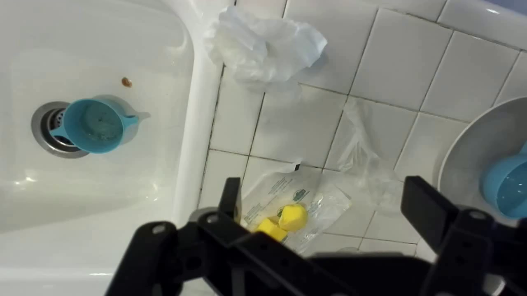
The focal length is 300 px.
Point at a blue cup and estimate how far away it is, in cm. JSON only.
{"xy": [99, 127], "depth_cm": 53.4}
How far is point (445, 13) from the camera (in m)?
0.38
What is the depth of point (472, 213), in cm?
11.7
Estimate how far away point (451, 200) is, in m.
0.48
